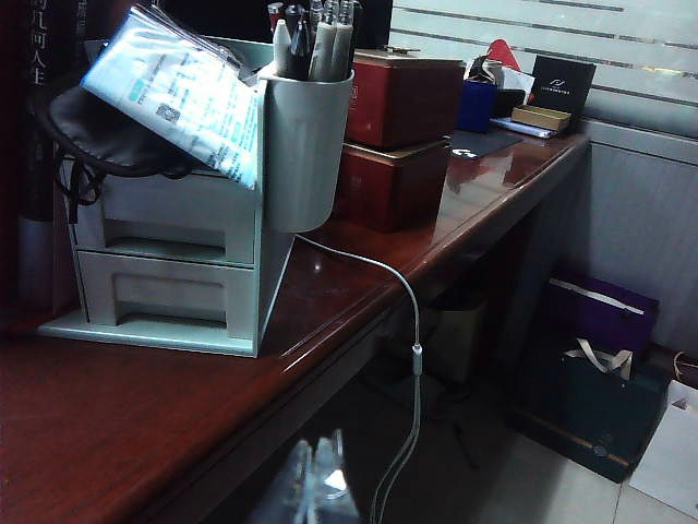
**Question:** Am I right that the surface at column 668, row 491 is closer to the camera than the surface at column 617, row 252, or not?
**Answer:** Yes

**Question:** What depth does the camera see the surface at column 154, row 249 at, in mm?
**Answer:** 331

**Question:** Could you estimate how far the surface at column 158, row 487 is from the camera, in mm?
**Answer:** 260

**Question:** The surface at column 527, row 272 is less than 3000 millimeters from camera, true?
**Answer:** Yes

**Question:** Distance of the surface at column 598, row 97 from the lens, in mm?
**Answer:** 1340

